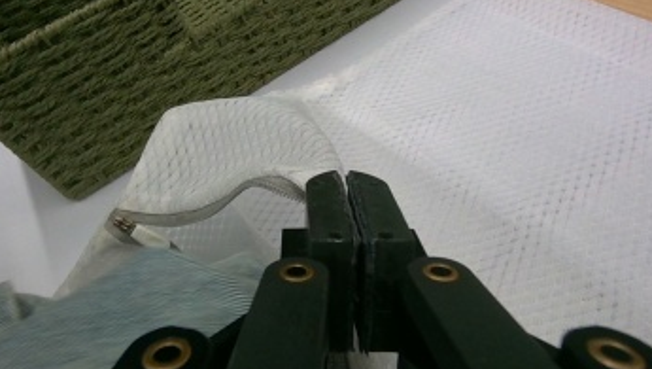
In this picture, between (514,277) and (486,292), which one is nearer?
(486,292)

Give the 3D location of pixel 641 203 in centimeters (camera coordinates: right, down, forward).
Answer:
(17.3, 1.0, 23.2)

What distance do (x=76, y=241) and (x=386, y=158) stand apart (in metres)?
0.232

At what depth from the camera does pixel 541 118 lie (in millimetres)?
278

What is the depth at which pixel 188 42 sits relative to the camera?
290 millimetres

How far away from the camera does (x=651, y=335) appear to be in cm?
19.5

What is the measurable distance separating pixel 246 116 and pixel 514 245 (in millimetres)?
162

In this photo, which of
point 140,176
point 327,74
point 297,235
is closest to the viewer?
point 297,235

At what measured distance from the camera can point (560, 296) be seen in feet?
0.696

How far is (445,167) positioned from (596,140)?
92 mm

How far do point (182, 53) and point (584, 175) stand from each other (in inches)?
10.87

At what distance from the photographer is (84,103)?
0.894 ft

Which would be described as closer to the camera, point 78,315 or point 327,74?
point 78,315

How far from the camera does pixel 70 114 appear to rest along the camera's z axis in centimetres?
27.2

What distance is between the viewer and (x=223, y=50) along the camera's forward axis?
0.310m

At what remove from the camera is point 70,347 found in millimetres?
241

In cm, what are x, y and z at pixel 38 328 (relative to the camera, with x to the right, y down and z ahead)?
(-18.1, 9.1, 25.0)

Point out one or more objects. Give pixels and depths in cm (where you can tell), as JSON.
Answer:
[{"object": "denim", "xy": [97, 324], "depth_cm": 24.6}, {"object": "white mesh bag", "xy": [520, 97]}]
